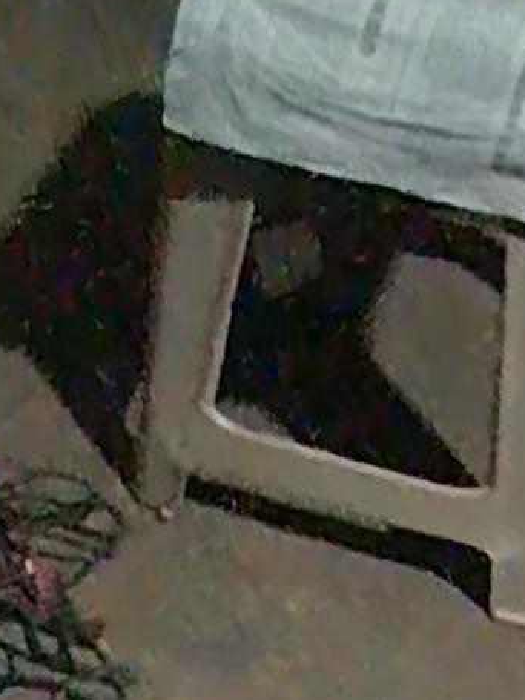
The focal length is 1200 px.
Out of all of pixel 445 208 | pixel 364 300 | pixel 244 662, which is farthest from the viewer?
pixel 244 662

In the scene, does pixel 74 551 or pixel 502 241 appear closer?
pixel 502 241

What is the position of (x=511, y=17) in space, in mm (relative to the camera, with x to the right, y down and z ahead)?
(134, -177, 673)

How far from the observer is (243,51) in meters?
0.721

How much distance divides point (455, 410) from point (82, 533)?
1.043 feet

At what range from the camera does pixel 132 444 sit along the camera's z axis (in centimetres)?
95.6

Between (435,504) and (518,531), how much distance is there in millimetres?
63

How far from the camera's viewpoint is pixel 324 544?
939 millimetres

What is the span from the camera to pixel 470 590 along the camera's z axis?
2.985ft

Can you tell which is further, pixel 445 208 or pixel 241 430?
pixel 241 430

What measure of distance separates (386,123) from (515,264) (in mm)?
120

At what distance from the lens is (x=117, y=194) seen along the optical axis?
2.835ft

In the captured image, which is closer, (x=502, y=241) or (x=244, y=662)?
(x=502, y=241)

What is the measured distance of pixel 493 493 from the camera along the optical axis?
862 millimetres

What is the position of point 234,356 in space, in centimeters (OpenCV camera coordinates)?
(-2.1, 0.6, 88.9)

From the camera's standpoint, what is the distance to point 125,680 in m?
0.897

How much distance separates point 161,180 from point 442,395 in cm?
24.4

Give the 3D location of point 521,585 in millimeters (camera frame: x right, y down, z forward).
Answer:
(194, 177, 895)

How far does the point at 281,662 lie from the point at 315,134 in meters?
0.409

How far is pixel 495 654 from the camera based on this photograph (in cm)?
89.5

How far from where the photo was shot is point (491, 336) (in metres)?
0.797

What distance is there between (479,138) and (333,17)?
10.7 cm

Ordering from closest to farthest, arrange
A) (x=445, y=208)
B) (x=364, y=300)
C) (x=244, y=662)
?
(x=445, y=208) → (x=364, y=300) → (x=244, y=662)
